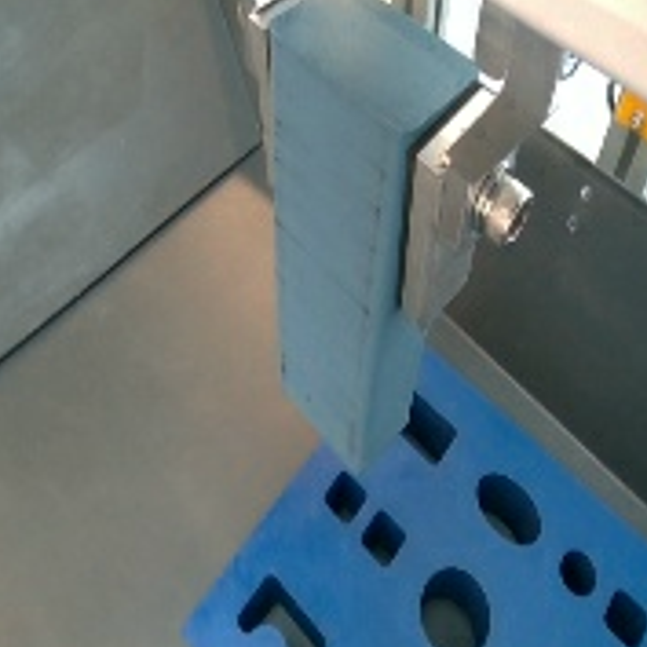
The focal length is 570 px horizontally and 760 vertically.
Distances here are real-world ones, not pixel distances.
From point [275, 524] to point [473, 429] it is 147 millimeters.
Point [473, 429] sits 401 millimeters from the camera.
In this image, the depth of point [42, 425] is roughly 467 millimeters.
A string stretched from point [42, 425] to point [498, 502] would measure 364 millimeters.
